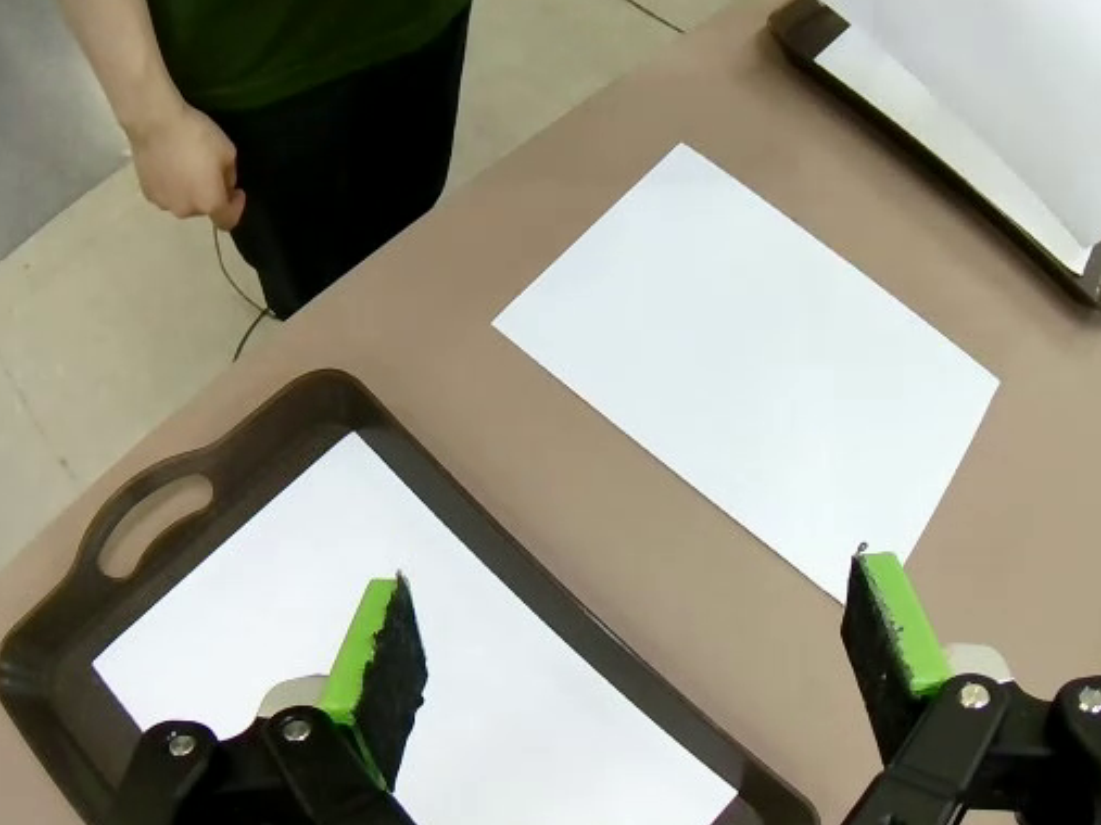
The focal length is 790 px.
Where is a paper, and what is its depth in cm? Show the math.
Pixel: (724, 339)
Opposite edges: (589, 230), (936, 505)
Size in pixels = √((936 − 589)² + (505 − 230)²) = 443 px
Physical size ≈ 29.6 cm
Depth = focal length × physical size / size in pixels = 790 × 29.6 / 443 = 52.8 cm
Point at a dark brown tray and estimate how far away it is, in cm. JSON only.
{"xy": [66, 715], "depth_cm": 33.3}
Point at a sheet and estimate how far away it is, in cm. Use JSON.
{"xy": [526, 752], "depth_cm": 37.2}
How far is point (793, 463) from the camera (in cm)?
47.2
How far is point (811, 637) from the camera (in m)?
0.426
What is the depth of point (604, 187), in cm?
54.2
